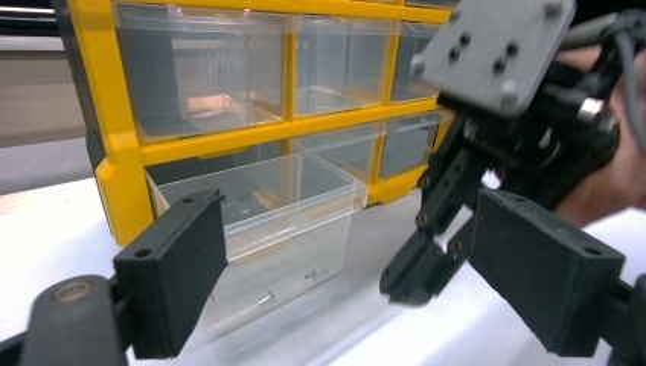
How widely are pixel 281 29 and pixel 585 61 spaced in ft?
0.590

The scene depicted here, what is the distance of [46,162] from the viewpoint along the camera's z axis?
0.992m

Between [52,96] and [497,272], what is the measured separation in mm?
1215

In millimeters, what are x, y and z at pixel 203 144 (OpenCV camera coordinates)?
(-85, -28, 234)

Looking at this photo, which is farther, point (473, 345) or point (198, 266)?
point (473, 345)

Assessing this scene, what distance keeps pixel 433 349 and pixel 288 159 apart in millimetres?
176

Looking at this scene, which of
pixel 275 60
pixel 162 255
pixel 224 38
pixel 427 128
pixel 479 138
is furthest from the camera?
pixel 427 128

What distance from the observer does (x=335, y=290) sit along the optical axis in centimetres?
27.7

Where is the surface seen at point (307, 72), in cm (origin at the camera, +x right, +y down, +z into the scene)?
(-1.4, -9.4, 28.0)

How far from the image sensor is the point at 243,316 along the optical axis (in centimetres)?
22.9

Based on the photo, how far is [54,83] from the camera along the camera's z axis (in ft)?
3.053

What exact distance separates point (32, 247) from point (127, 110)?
0.659ft

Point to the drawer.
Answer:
(259,206)

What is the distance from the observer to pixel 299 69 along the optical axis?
0.901 ft

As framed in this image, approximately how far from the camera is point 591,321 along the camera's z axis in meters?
0.068

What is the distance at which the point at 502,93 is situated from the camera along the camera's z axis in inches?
4.98

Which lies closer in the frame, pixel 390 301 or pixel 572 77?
pixel 572 77

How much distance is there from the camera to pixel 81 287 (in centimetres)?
6.0
